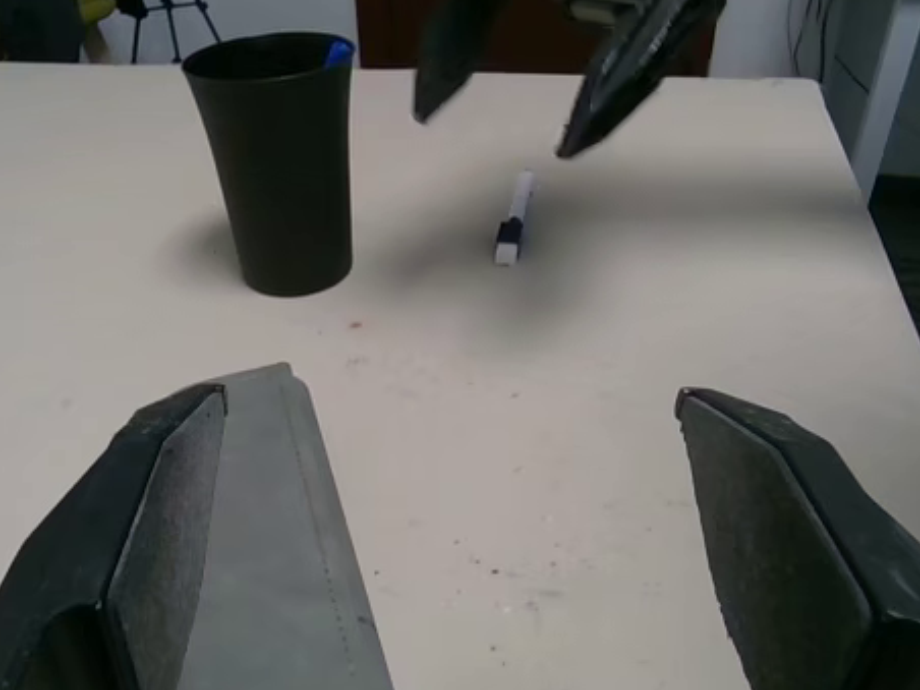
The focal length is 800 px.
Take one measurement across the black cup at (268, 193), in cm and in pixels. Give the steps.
Real size ≈ 13.1 cm
Edge pixels: (268, 35), (268, 294)
Apparent size = 294 − 35 = 259 px
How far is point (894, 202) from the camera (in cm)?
197.4
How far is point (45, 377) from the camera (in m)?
0.365
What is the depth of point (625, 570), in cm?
25.3
